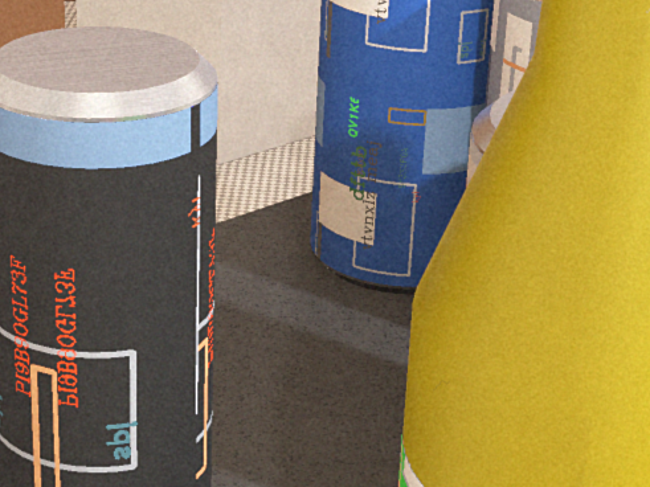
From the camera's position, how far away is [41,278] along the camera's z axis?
0.35 metres

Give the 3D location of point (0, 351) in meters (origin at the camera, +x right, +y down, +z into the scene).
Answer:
(-0.074, 0.025, 0.363)

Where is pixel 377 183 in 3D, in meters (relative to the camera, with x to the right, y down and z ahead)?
(0.017, -0.020, 0.532)

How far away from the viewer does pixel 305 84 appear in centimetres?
279.4

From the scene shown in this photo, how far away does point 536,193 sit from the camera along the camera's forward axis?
217 mm

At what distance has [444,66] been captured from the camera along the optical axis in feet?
1.68

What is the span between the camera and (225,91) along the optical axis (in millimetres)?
2669

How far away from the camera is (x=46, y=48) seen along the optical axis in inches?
13.98

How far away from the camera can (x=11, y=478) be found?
0.38 metres

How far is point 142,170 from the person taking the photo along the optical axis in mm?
337

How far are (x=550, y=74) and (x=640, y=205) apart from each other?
2.2 cm

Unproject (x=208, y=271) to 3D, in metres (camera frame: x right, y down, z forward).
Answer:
(-0.026, 0.006, 0.365)

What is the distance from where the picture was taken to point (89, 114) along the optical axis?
32.9cm
